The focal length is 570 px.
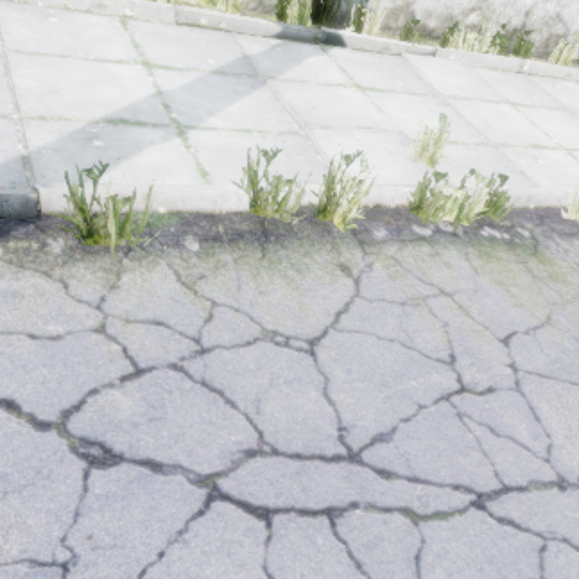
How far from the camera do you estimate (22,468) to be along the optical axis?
7.08 ft

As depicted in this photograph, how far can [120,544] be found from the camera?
1.98 m

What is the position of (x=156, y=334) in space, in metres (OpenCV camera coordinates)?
(-0.62, 0.23, 2.82)

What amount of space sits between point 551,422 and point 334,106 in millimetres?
3528

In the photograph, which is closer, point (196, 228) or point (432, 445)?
point (432, 445)

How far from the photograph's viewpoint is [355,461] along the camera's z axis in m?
2.43

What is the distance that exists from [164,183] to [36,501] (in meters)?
2.28

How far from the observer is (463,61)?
24.0 feet

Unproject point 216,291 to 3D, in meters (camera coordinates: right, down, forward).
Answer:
(-0.37, 0.03, 3.16)

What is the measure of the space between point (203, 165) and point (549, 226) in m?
2.73

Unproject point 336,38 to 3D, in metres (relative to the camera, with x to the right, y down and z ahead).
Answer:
(0.55, -2.64, 6.70)

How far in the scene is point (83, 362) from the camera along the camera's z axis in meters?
2.61

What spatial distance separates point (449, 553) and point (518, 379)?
1.26m

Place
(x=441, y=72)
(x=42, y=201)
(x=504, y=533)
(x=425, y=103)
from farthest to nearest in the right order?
(x=441, y=72)
(x=425, y=103)
(x=42, y=201)
(x=504, y=533)

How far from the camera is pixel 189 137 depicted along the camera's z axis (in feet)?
14.5

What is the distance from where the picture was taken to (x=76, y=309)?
2.86 meters

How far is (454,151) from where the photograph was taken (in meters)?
5.32

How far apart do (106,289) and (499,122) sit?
4.78 m

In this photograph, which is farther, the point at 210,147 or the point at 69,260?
the point at 210,147

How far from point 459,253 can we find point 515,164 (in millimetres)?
1964

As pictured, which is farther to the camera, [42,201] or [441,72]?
[441,72]

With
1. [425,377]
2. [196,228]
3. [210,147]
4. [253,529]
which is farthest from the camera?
[210,147]

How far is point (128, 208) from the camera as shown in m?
3.51
